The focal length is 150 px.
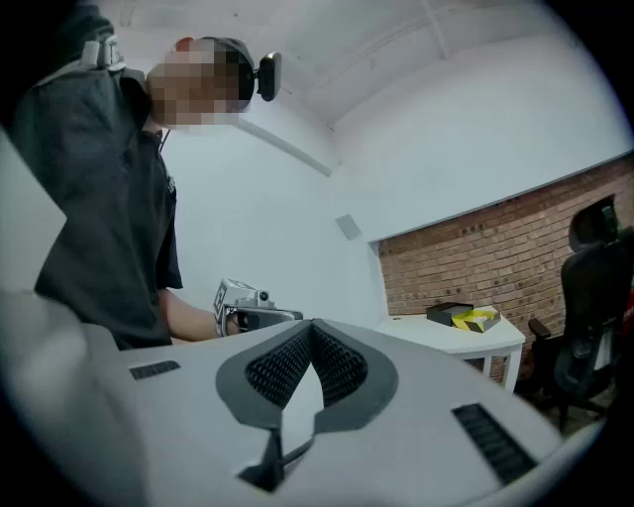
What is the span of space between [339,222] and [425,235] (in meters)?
0.738

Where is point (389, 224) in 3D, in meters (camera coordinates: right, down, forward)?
(0.622, -0.214, 1.172)

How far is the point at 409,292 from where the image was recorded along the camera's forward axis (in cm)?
111.6

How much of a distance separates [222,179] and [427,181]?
141.3cm

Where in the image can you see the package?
[477, 320]

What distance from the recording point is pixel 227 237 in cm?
63.6

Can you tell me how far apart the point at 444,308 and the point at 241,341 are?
1316 mm

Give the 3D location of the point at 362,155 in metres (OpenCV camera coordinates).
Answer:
(0.502, -1.021, 1.433)

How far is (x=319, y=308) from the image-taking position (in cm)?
87.6

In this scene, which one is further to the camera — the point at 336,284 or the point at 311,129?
the point at 311,129

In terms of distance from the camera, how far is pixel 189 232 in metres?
0.527

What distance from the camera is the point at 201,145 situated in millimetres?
623

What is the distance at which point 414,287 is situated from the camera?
1092 millimetres

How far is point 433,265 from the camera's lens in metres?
1.002

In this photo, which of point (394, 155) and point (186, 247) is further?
point (394, 155)

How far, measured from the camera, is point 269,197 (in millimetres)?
860

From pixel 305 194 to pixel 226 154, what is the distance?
0.602 m

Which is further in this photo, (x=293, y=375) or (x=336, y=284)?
(x=336, y=284)

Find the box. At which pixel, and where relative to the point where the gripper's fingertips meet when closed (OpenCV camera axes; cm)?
(448, 314), offset (82.5, 34.7, 59.5)
